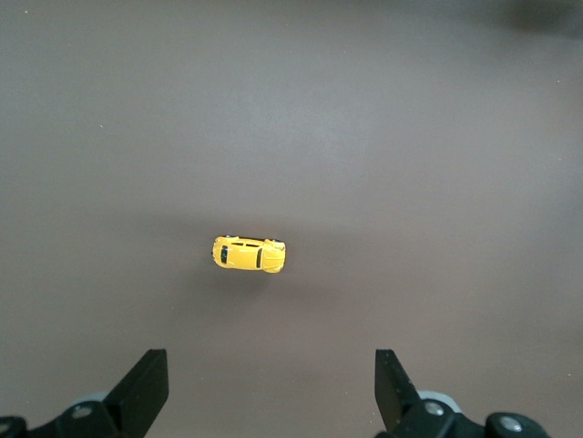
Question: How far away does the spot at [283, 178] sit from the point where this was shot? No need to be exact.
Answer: approximately 21 in

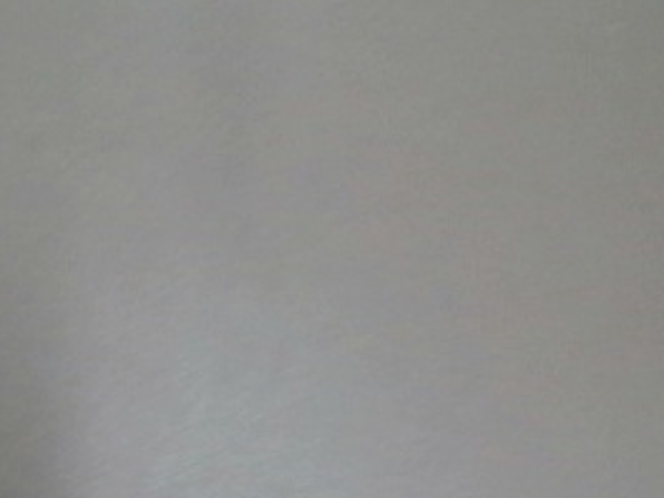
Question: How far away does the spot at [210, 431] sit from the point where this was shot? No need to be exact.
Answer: approximately 10 in

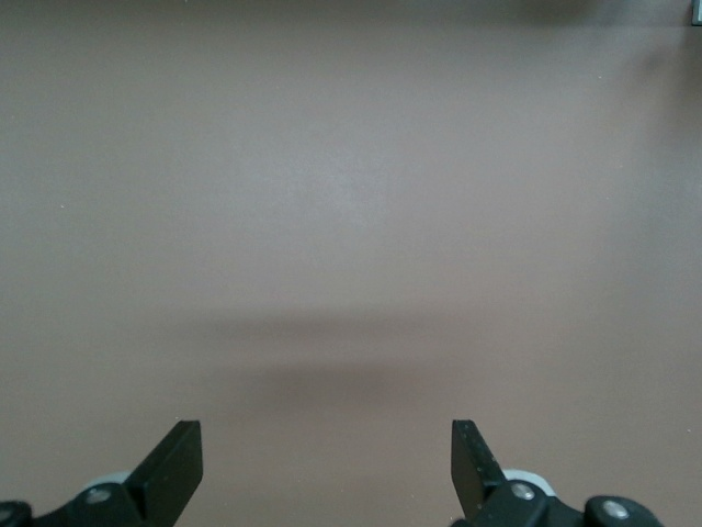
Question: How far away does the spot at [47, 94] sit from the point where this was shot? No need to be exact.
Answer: approximately 19 in

